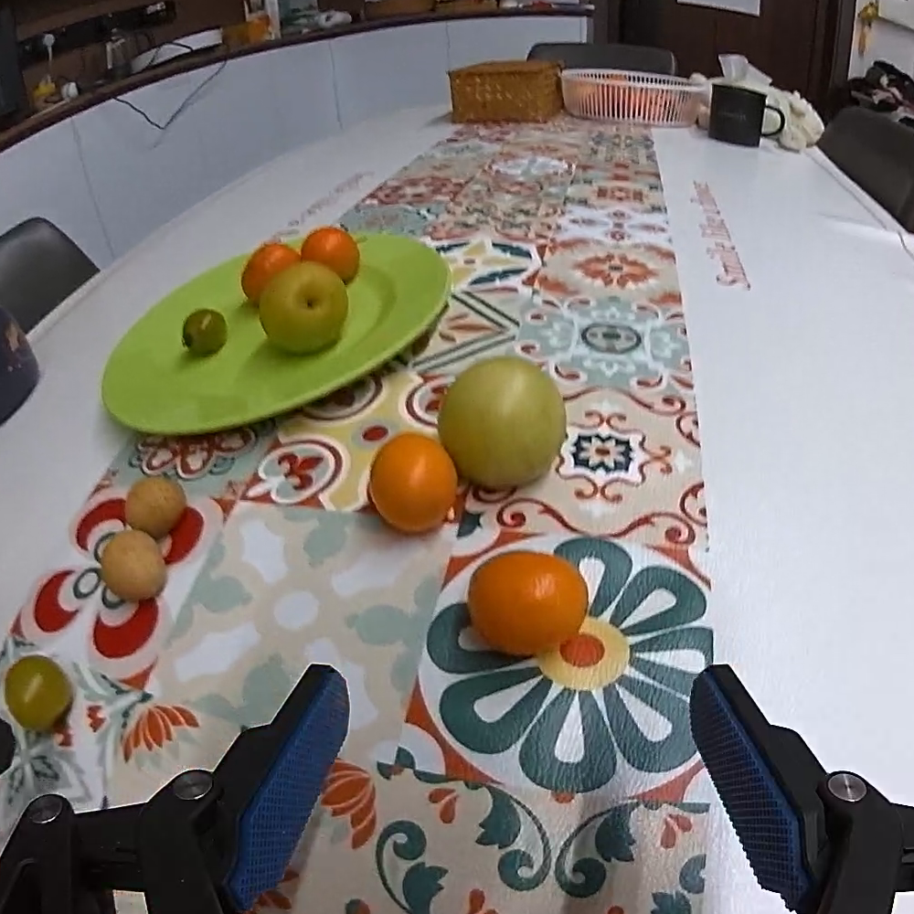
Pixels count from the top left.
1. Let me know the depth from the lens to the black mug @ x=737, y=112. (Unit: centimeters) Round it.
Roughly 64 cm
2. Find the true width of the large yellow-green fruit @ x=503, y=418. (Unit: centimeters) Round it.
Roughly 5 cm
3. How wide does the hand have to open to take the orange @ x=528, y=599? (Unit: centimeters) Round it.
Roughly 4 cm
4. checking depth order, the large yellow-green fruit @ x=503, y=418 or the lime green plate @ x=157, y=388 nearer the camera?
The large yellow-green fruit
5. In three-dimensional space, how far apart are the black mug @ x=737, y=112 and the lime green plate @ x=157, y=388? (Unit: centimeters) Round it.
Roughly 84 cm
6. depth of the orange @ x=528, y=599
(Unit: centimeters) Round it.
Roughly 16 cm
